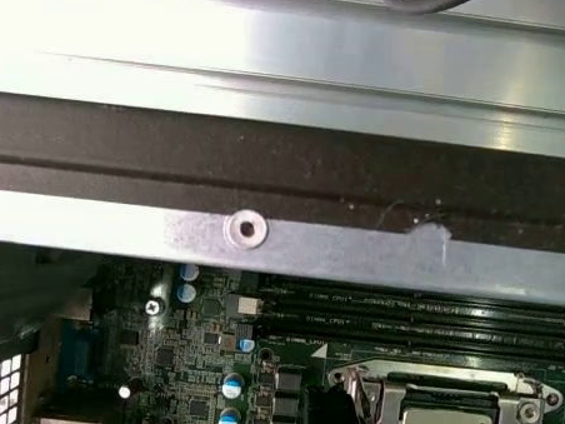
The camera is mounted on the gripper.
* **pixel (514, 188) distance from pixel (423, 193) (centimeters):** 1.2
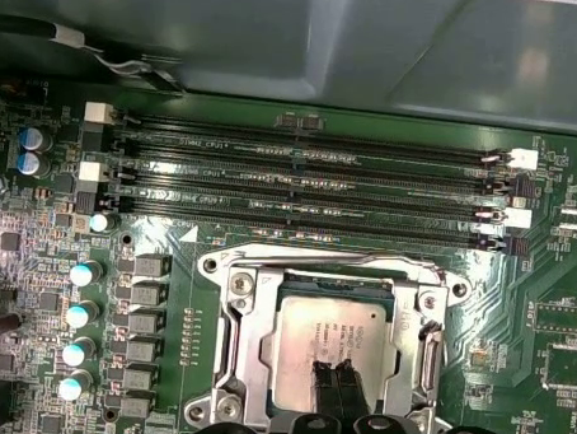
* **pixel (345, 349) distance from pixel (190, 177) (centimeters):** 8.6
